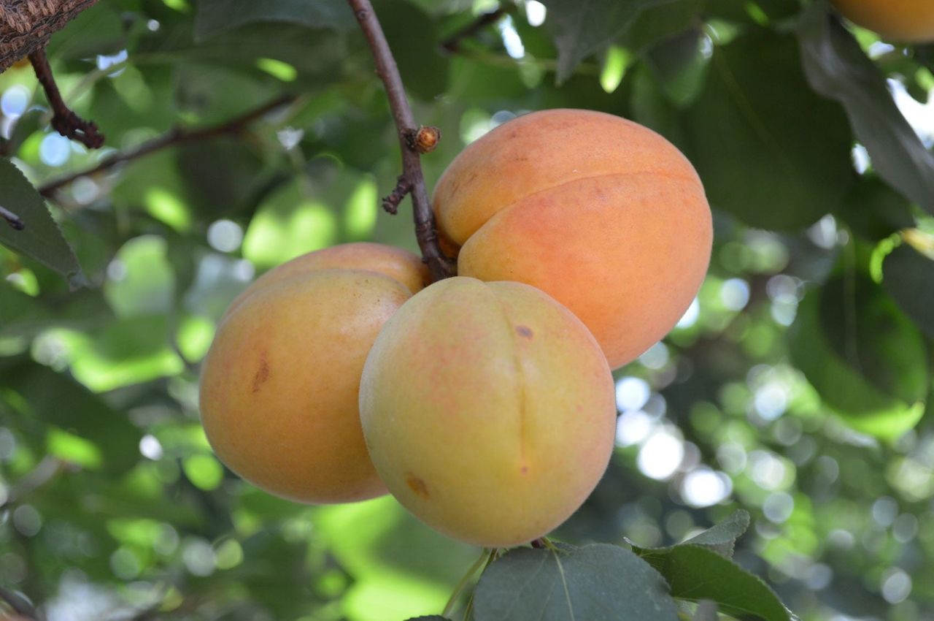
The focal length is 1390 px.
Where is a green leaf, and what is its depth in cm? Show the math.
Pixel: (769, 136)
Endpoints: (733, 41), (803, 226)
Apparent size = √((803 − 733)² + (226 − 41)²) = 198 px
True size ≈ 4.9 cm
Distance = focal length × true size / apparent size = 1390 × 4.9 / 198 = 34.4 cm
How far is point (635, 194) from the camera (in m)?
0.253
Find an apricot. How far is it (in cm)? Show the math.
Pixel: (584, 222)
Endpoints: (455, 160), (701, 277)
Apparent size = √((701 − 455)² + (277 − 160)²) = 272 px
True size ≈ 5.0 cm
Distance = focal length × true size / apparent size = 1390 × 5.0 / 272 = 25.6 cm
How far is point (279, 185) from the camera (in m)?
0.425
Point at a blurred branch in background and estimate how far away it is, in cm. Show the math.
Pixel: (170, 141)
Endpoints: (39, 188), (293, 100)
Apparent size = √((293 − 39)² + (188 − 100)²) = 269 px
True size ≈ 7.8 cm
Distance = focal length × true size / apparent size = 1390 × 7.8 / 269 = 40.3 cm
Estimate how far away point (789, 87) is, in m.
0.347
